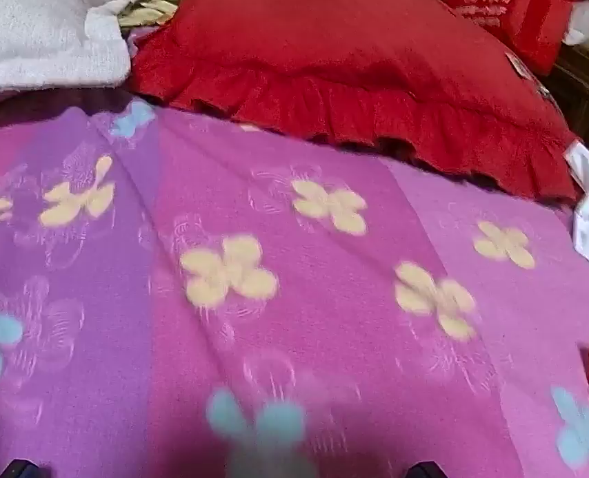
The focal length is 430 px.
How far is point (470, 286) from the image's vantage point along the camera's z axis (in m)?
0.174

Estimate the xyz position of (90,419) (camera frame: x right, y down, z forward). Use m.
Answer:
(-0.060, 0.052, 0.106)

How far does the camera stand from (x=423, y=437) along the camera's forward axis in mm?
118

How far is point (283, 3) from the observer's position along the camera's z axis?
281 mm

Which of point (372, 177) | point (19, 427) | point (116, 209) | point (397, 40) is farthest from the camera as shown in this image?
point (397, 40)

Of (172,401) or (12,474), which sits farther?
(172,401)

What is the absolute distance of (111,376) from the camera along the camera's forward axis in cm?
11.7

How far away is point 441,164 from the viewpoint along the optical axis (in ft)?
0.787

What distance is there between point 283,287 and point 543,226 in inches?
6.83

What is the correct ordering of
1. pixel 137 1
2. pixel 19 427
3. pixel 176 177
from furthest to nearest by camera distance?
pixel 137 1 > pixel 176 177 > pixel 19 427

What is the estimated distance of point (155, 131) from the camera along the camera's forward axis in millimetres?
233

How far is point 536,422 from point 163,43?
0.347 metres

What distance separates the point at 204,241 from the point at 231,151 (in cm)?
7.7

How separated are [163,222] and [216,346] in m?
0.067

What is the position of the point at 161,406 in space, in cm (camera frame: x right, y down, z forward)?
(-3.8, 4.8, 11.2)

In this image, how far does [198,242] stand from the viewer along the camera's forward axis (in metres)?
0.168

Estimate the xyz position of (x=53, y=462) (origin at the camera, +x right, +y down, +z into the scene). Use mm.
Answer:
(-68, 61, 94)

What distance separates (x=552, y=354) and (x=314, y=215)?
0.121 meters

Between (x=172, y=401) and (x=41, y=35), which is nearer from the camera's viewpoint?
(x=172, y=401)

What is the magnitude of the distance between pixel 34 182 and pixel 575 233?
0.312 m

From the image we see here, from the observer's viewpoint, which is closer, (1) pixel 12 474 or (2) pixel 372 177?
(1) pixel 12 474

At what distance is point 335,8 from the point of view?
0.271 metres

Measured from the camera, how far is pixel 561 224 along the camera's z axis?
235 mm
